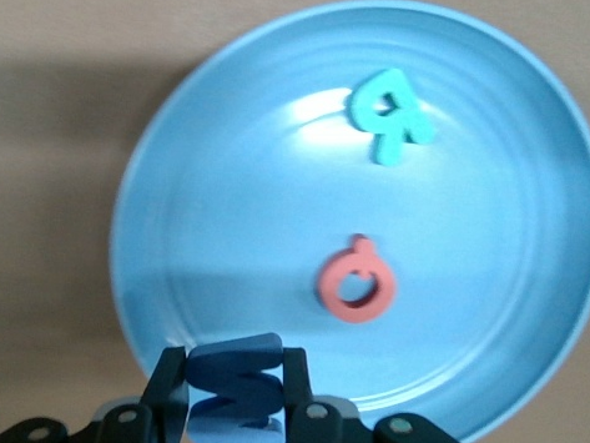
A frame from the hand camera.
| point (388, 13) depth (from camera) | 16.8cm |
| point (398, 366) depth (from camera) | 22.8cm |
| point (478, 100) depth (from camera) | 19.8cm |
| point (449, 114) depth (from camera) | 20.0cm |
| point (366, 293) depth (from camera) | 21.6cm |
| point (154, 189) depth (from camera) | 18.0cm |
